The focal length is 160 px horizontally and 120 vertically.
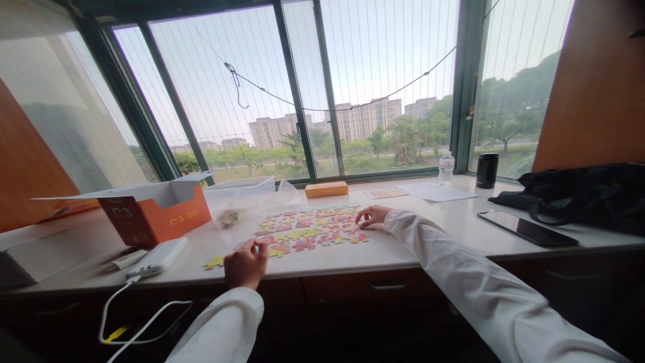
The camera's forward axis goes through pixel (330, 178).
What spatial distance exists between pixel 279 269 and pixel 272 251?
72mm

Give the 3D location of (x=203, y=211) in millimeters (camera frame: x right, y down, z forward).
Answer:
(-519, 179, 651)

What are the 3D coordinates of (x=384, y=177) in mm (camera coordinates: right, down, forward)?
(370, -15, 1086)

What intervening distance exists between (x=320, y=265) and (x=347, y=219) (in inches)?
9.05

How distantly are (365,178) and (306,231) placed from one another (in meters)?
0.703

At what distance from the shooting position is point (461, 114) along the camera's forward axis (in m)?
0.951

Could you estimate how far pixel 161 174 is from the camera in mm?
1025

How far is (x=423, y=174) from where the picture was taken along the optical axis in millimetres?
1091

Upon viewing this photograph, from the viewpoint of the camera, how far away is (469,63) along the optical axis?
2.722 feet

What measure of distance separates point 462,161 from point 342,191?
0.872 m

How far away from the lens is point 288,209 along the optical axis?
709 mm

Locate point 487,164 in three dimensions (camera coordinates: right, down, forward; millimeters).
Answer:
(715, -86, 725)

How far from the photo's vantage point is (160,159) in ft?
3.261

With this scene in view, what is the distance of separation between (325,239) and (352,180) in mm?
678

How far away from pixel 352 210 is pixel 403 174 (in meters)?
0.622

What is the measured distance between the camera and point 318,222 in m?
0.550

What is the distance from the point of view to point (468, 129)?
986 mm

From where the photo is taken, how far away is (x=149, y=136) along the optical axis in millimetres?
960
